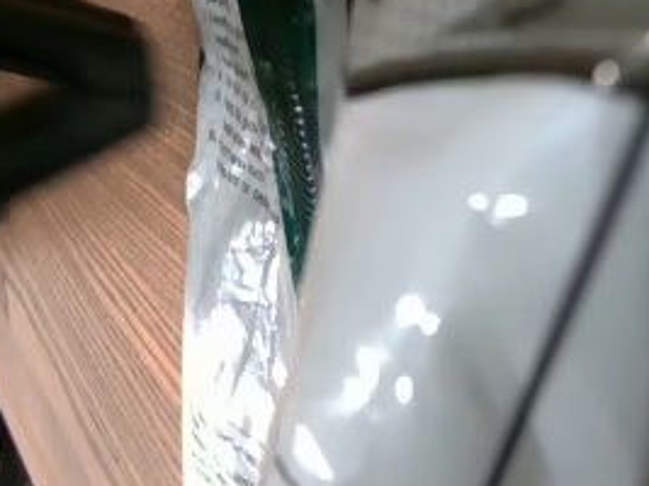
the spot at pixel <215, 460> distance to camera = 16.0 centimeters
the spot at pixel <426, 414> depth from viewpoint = 6.2 centimeters
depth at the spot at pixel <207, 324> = 15.3 centimeters
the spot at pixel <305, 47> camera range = 11.1 centimeters
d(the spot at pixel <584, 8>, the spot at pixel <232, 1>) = 7.9 centimeters
